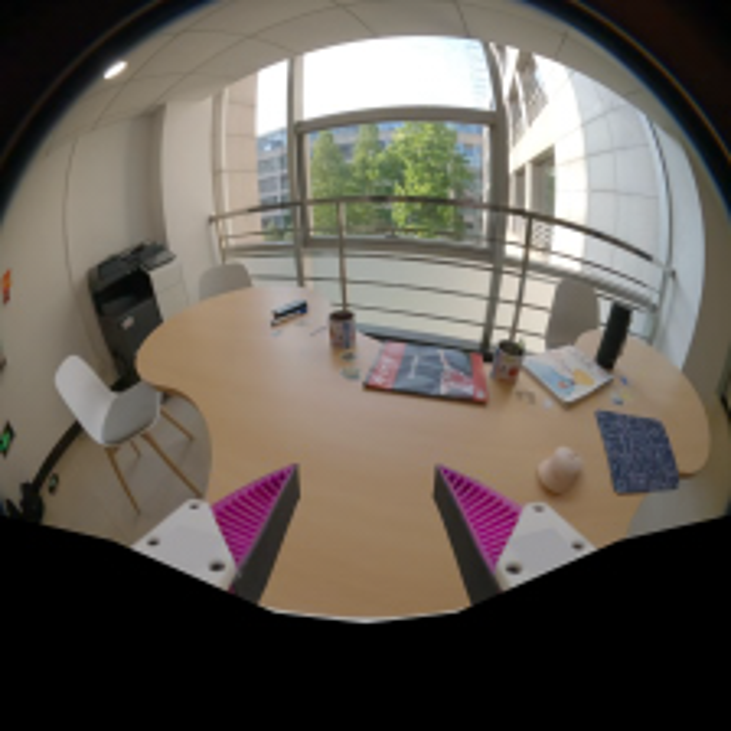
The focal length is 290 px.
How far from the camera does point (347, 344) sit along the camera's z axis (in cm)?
78.7

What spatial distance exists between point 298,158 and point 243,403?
2.07 m

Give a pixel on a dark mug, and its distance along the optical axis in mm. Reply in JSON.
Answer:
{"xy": [507, 360], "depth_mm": 600}

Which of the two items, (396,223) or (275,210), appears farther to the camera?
(275,210)

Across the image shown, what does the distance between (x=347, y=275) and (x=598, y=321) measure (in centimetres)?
181.8

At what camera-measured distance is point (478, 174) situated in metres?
1.45

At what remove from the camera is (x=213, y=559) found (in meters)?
0.06

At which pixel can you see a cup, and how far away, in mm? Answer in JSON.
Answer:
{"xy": [341, 331], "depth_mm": 766}

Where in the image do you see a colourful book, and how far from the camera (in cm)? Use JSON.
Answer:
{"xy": [425, 370], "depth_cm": 68.9}

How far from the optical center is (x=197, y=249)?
211.9cm

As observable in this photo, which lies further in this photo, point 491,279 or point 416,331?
point 416,331

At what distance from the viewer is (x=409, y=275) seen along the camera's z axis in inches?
78.37

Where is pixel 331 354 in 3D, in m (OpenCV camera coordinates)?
(-0.094, -0.028, 0.772)

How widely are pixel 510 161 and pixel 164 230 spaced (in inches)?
104.38

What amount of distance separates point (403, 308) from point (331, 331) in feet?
4.76

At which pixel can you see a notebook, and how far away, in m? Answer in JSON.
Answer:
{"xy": [569, 373], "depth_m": 0.636}

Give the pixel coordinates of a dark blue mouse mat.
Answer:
(637, 451)

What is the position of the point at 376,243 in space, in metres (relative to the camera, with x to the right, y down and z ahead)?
(0.080, -0.885, 1.956)

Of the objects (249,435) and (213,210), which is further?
(213,210)

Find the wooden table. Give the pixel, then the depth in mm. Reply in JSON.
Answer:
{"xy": [360, 442], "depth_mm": 513}

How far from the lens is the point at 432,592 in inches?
10.81

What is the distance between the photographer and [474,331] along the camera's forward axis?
202.9cm

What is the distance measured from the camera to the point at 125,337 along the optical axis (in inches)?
52.10
